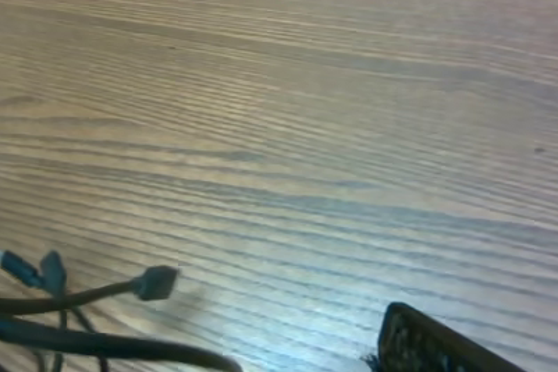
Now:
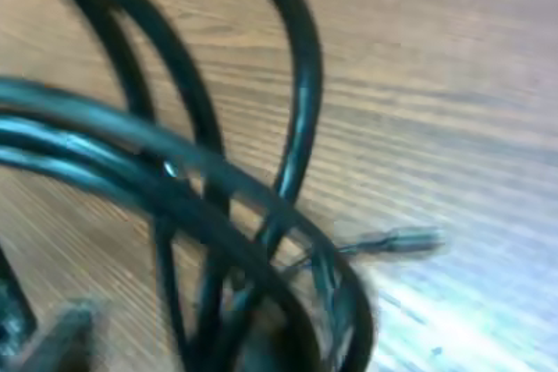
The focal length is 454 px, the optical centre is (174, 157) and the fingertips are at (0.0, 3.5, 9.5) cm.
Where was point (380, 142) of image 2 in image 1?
[175, 202]
